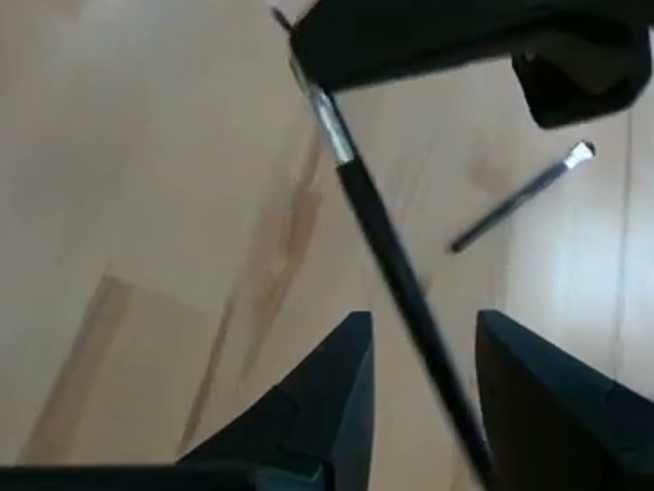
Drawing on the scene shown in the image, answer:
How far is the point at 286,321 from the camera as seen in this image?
0.742ft

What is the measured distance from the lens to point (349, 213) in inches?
9.88

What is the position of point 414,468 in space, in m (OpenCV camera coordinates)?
(0.036, 0.091, 0.237)

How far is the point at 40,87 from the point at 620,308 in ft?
1.02

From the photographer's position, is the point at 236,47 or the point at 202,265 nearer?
the point at 202,265

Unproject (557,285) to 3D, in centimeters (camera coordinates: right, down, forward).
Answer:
(12.6, 2.1, 30.7)

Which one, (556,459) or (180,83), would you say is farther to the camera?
(180,83)

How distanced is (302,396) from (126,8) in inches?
7.77

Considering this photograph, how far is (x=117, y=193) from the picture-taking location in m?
0.21

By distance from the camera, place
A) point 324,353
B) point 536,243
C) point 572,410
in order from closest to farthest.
point 572,410 < point 324,353 < point 536,243

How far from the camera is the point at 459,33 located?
0.10 meters

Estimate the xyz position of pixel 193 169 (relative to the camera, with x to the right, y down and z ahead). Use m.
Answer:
(-0.049, -0.028, 0.222)

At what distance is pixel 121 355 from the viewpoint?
195 mm

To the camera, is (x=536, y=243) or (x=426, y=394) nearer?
(x=426, y=394)

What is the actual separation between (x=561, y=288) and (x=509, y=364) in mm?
246

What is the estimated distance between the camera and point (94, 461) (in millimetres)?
184

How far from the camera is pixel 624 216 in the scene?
1.154ft

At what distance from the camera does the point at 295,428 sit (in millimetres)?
65

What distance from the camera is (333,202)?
9.77 inches

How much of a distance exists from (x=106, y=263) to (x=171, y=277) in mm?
21

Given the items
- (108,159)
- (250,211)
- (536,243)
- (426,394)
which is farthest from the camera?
(536,243)

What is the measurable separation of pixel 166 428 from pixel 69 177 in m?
0.09

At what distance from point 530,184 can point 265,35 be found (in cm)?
16.2
